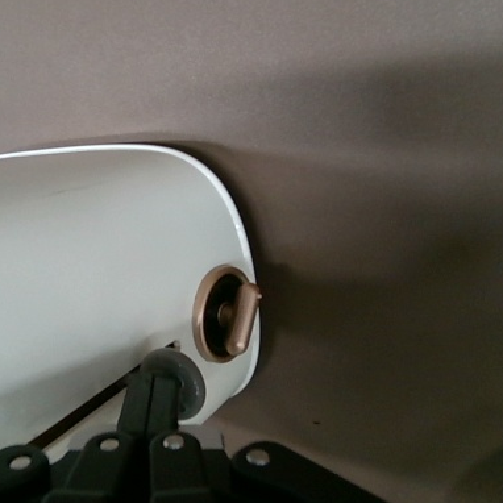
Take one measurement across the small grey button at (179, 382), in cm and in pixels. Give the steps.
True size ≈ 2.3 cm
Edges: (154, 351), (201, 408)
Apparent size = √((201 - 154)² + (408 - 351)²) = 74 px
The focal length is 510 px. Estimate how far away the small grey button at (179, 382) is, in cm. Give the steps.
Depth = focal length · true size / apparent size = 510 · 2.3 / 74 = 15.9 cm
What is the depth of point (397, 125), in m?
0.187
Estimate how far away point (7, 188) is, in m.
0.185
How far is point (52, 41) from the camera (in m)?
0.286
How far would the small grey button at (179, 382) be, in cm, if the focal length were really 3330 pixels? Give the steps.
Depth = focal length · true size / apparent size = 3330 · 2.3 / 74 = 103.5 cm
